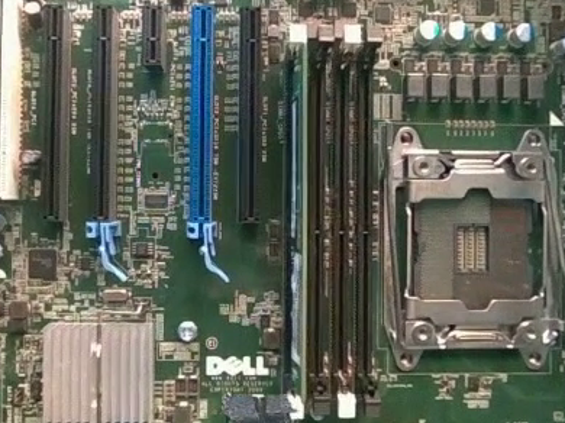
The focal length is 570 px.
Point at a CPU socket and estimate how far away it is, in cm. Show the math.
Position in the image: (470, 235)
Edge pixels: (471, 152), (473, 349)
Size in the image = sqrt((473 - 471)^2 + (349 - 152)^2) = 197 px
Physical size ≈ 8.4 cm
Depth = focal length * physical size / size in the image = 570 * 8.4 / 197 = 24.3 cm
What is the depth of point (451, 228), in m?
0.243
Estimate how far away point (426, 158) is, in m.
0.240
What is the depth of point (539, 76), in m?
0.242
